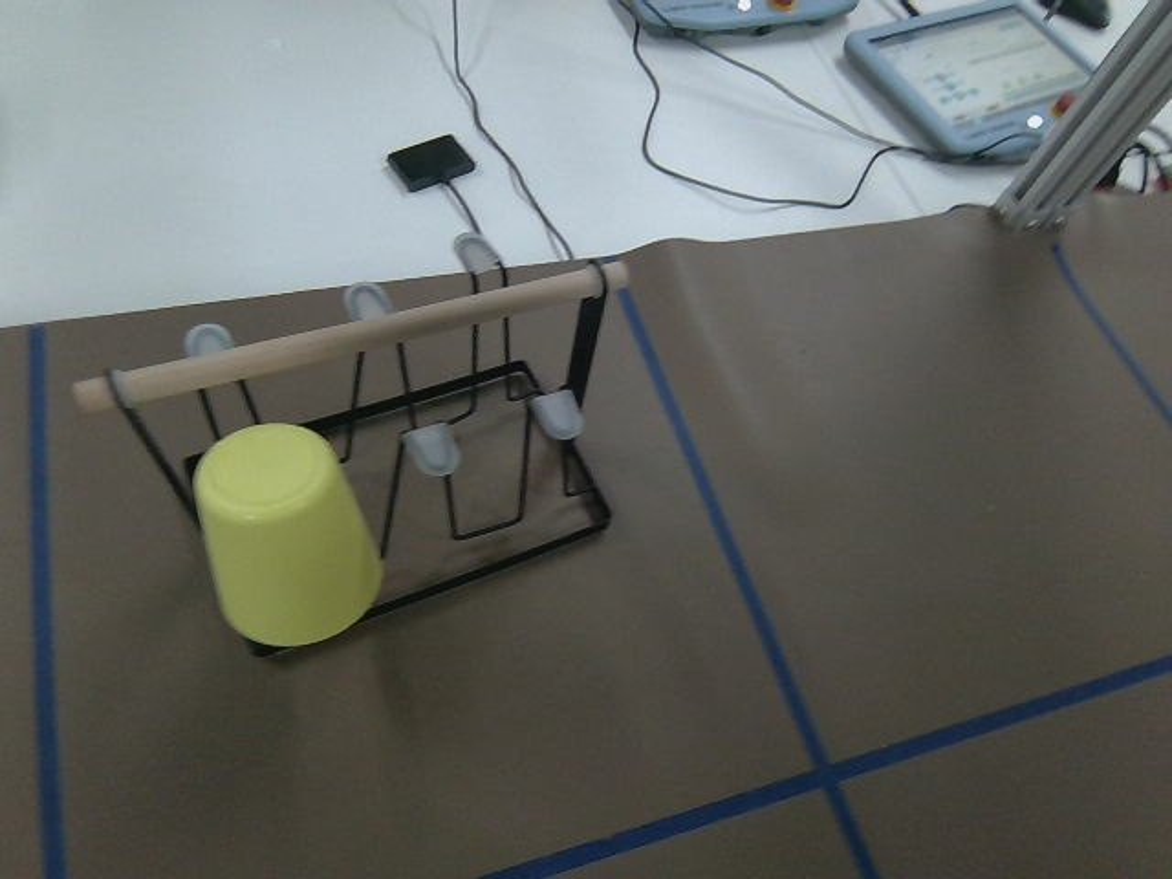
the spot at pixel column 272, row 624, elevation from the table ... 4.1 in
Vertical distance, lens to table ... 19.6 in
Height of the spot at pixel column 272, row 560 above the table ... 5.7 in
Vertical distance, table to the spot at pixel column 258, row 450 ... 6.3 in
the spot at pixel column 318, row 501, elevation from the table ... 6.4 in
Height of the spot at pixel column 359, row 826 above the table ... 0.0 in
